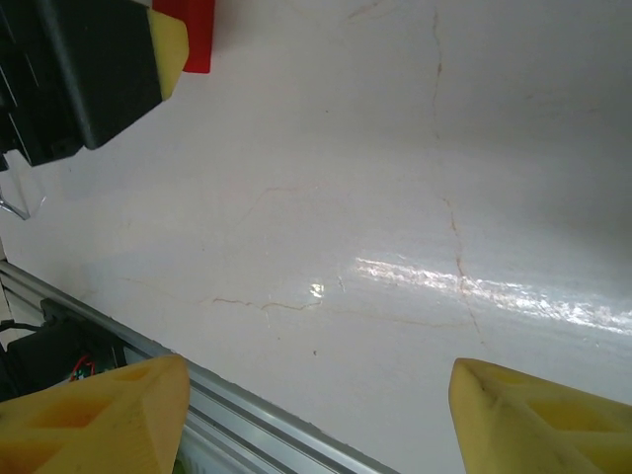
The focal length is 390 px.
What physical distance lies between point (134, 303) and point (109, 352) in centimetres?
9.3

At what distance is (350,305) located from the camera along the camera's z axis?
192 millimetres

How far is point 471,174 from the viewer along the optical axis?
140mm

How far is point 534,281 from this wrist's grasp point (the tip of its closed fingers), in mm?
89

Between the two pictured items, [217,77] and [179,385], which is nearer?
[179,385]

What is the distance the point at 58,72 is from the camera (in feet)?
0.440

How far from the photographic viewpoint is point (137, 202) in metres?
0.296

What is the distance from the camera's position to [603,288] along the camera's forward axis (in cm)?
12.4

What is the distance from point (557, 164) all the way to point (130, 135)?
0.265 metres

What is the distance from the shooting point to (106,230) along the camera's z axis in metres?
0.344

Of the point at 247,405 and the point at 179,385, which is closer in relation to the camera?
the point at 179,385

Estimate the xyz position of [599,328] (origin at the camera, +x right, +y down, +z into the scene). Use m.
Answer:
(0.095, 0.030, 0.127)

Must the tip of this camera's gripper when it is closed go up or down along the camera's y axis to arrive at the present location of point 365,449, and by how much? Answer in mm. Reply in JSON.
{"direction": "down", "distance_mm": 84}

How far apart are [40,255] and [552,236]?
0.552 meters

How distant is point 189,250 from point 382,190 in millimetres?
159

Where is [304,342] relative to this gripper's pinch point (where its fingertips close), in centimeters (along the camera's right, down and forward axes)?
(-0.7, 2.6, 12.6)

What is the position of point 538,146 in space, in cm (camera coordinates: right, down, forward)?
(7.3, -2.9, 12.5)

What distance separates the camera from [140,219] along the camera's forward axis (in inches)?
11.77

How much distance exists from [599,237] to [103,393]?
14.1 cm

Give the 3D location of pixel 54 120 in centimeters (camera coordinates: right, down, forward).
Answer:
(-9.8, -4.4, 14.5)

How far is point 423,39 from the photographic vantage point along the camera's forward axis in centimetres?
13.8

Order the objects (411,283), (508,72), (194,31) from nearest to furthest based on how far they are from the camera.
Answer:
(508,72) → (411,283) → (194,31)

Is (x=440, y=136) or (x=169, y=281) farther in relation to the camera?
(x=169, y=281)

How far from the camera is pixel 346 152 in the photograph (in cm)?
17.0

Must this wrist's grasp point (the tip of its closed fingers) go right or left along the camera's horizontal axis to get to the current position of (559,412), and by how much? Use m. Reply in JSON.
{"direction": "right", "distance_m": 0.044}

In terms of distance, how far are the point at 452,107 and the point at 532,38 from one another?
3.0 cm

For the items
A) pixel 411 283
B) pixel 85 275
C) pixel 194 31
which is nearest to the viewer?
pixel 411 283
